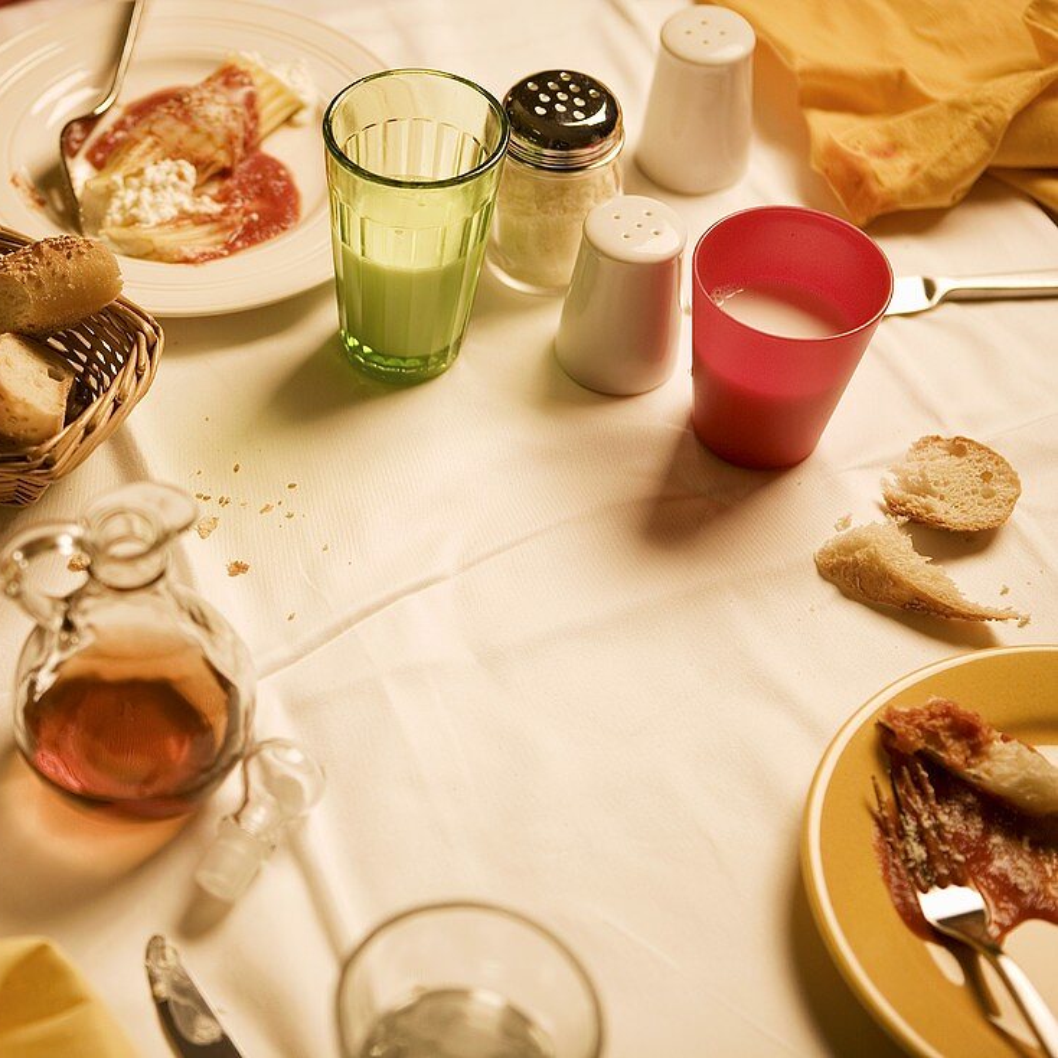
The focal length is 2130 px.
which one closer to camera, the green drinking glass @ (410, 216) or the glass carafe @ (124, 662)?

glass carafe

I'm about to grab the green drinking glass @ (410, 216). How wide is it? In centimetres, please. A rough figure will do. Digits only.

7

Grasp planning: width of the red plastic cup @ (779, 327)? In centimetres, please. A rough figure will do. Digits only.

8

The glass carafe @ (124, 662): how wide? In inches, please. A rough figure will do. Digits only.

3

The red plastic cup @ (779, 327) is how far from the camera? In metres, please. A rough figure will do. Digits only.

0.94

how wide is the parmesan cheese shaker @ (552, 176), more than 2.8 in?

No

